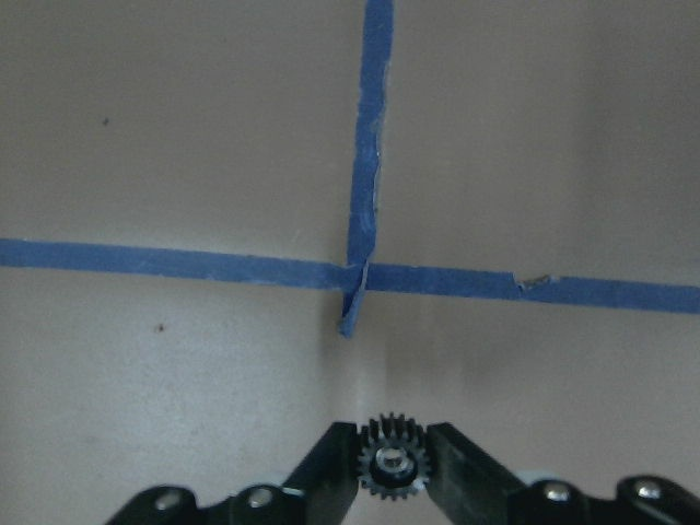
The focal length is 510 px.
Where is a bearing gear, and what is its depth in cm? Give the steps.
Position in the image: (395, 462)
Edge pixels: (359, 456), (427, 456)
Size in the image = 427 − 359 = 68 px
Real size ≈ 1.8 cm
Depth = focal length × real size ÷ size in the image = 510 × 1.8 ÷ 68 = 13.5 cm
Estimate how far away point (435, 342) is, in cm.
18.5
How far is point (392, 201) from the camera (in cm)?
17.9
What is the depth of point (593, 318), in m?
0.183
